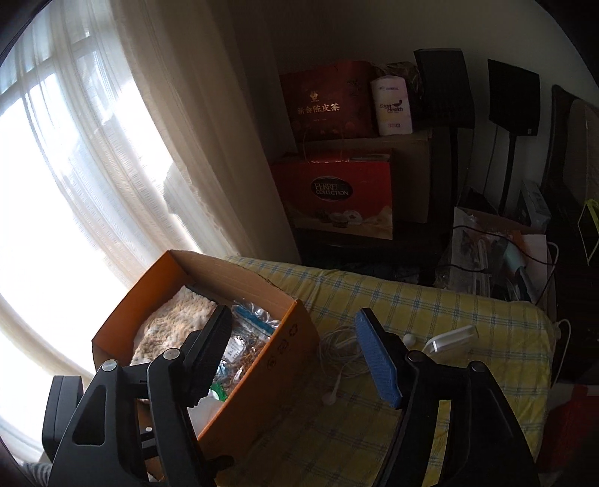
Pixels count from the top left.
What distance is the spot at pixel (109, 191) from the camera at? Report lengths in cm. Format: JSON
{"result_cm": 34.3}
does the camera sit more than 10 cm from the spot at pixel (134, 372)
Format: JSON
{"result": false}
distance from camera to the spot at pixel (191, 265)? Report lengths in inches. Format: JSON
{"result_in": 14.5}
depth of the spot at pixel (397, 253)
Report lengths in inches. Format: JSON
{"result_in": 22.7}
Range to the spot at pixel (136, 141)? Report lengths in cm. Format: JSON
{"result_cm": 31.1}
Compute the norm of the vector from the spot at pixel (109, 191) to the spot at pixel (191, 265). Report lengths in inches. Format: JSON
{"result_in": 9.6}
